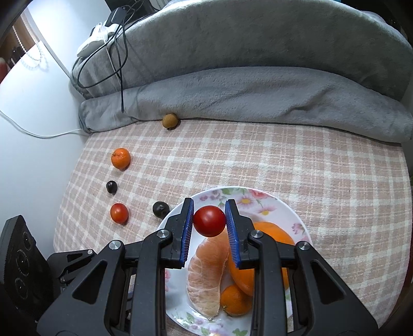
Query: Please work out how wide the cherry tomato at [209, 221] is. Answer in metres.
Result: roughly 0.025 m
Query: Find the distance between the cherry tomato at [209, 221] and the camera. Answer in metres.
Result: roughly 0.112 m
